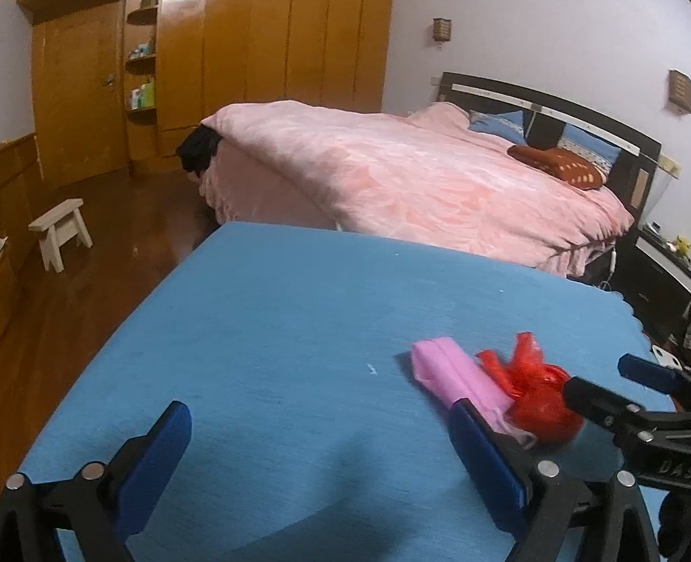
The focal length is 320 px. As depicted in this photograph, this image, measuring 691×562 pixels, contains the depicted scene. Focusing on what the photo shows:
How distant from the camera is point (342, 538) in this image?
11.7cm

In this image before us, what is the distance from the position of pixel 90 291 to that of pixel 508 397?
1.384 m

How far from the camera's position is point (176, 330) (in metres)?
0.218

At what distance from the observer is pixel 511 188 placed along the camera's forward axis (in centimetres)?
68.5

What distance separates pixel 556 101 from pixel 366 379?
245.9 cm

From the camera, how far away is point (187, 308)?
240 millimetres

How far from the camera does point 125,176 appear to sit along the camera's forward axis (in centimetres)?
230.4

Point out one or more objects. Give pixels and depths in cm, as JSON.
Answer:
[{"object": "small white stool", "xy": [60, 230], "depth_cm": 105.4}, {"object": "pink mask", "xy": [455, 374], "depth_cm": 18.6}, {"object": "red bag", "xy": [541, 403], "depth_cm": 16.1}]

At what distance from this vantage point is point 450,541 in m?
0.116

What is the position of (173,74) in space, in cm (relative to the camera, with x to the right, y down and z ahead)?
(-134.0, -174.4, 194.2)

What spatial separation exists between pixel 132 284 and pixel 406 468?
125.7 centimetres

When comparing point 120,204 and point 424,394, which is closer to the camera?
point 424,394

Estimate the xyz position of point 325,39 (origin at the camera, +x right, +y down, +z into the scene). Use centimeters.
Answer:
(-13.3, -233.4, 243.8)

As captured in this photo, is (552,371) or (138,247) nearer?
(552,371)

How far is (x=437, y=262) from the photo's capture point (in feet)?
1.154

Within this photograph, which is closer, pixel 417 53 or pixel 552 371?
pixel 552 371

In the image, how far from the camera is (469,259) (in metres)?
0.369

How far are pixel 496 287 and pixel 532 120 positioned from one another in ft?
7.323
